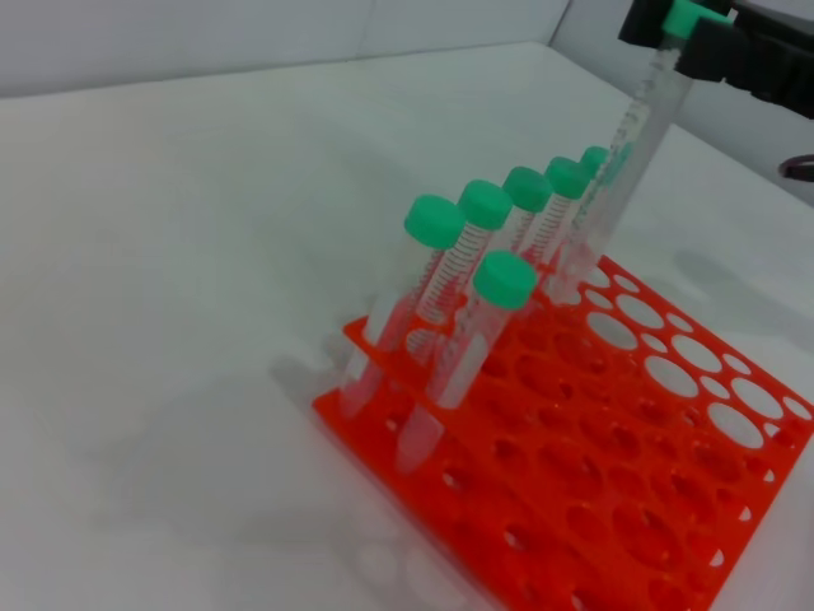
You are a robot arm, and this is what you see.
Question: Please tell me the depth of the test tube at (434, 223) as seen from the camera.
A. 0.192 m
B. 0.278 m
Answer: B. 0.278 m

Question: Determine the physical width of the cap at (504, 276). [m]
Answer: 0.020 m

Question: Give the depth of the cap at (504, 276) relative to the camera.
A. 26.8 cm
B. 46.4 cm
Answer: A. 26.8 cm

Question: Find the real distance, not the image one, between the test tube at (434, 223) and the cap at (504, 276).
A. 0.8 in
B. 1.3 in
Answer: B. 1.3 in

